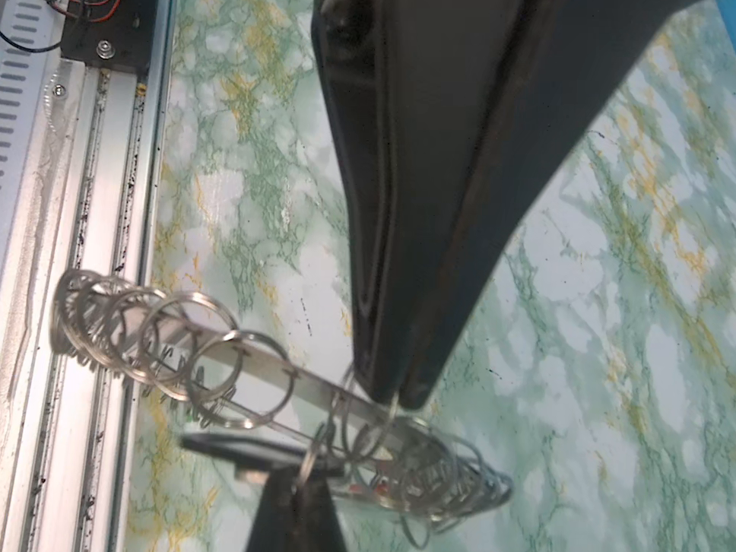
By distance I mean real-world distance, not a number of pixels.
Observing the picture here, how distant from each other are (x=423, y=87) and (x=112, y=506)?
339 mm

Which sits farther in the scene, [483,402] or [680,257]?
[680,257]

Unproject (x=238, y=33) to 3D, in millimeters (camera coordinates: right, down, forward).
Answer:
(-117, -209, 434)

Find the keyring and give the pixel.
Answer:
(188, 349)

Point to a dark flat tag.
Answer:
[228,446]

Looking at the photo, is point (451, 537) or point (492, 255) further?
point (451, 537)

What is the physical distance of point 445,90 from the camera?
0.072m

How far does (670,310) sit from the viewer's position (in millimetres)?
544

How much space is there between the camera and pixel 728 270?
0.590 m

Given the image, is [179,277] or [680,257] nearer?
[179,277]

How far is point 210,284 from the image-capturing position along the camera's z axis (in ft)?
1.224

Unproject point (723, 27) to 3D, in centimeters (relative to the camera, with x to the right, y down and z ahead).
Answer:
(45.7, -31.0, 71.7)

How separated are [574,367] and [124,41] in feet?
1.512

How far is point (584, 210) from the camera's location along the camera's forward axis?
0.536 m

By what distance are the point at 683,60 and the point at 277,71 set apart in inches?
20.35

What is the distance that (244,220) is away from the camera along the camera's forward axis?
0.395 m

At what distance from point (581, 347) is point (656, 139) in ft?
0.867

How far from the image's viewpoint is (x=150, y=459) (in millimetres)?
333

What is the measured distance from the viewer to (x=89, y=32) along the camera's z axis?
37.1 centimetres
